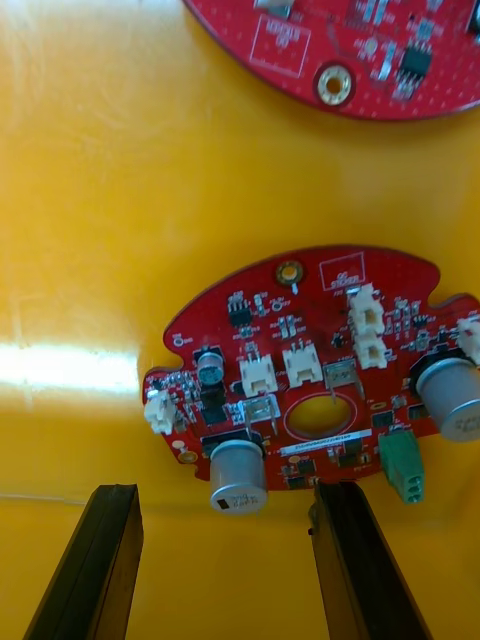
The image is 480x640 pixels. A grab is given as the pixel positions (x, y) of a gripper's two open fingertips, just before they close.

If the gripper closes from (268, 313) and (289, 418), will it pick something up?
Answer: Yes

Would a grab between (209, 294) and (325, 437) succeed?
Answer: Yes

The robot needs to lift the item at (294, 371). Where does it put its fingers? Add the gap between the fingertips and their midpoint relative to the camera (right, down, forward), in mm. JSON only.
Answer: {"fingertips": [[268, 320], [289, 412]], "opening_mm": 29, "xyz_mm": [12, 15, 98]}

